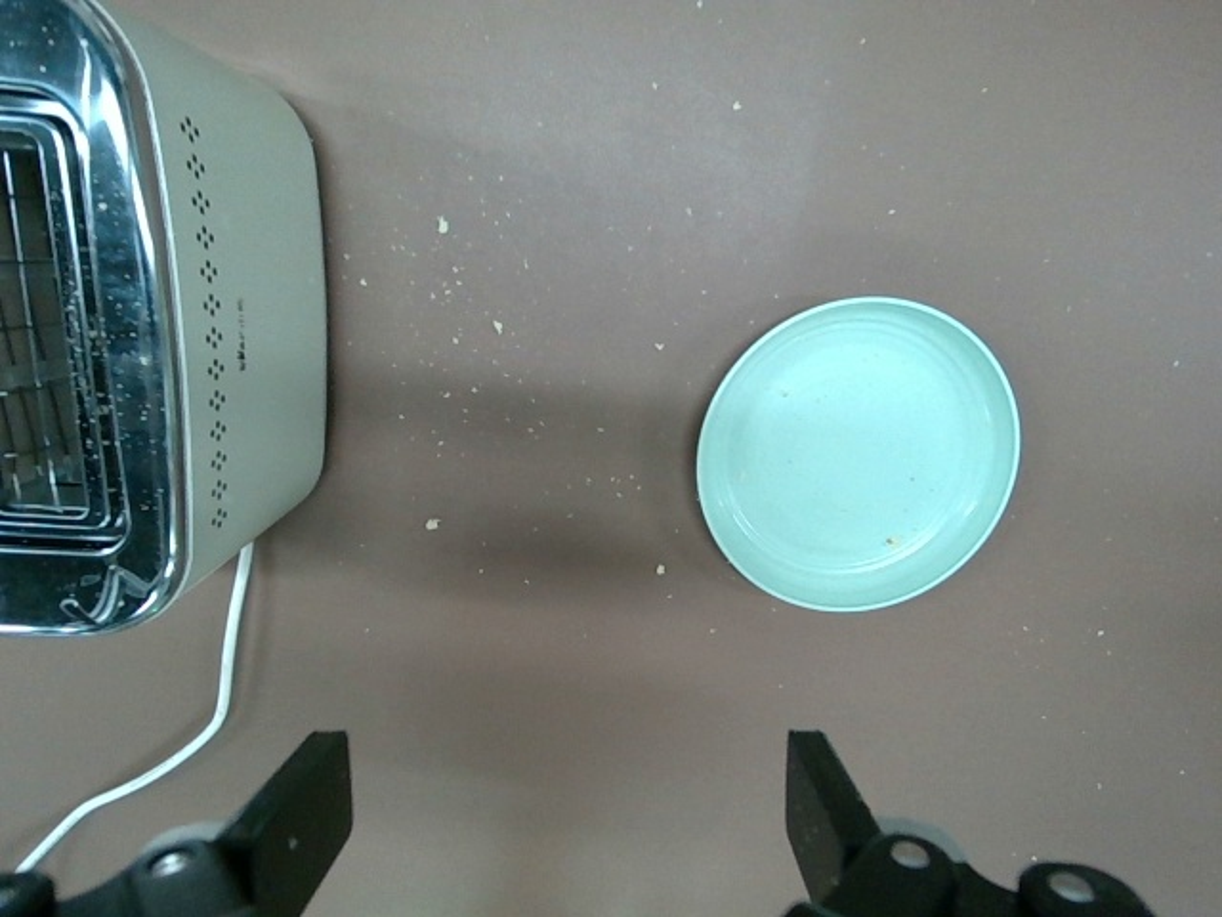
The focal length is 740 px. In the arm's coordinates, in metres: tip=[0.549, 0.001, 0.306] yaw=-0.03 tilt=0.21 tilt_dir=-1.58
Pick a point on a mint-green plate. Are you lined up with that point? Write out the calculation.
Mint-green plate: at (860, 449)
Where the gripper would land: (597, 421)
Offset right in the picture ~ 0.167 m
Offset up in the picture ~ -0.022 m
Picture right, in the arm's axes = (cos(yaw), sin(yaw)) = (cos(-0.03), sin(-0.03)) = (1.000, -0.030)
Picture up, in the arm's axes = (-sin(yaw), cos(yaw)) = (0.030, 1.000)
Move = offset right * picture right + offset up * picture up = 0.167 * (1.000, -0.030) + (-0.022) * (0.030, 1.000) = (0.166, -0.027) m
Target = tip + move = (0.549, 0.001) + (0.166, -0.027) = (0.715, -0.026) m
Distance to move = sqrt(0.166**2 + (-0.027)**2) = 0.168 m
Lined up (within 0.02 m)? 0.168 >= 0.02, so no
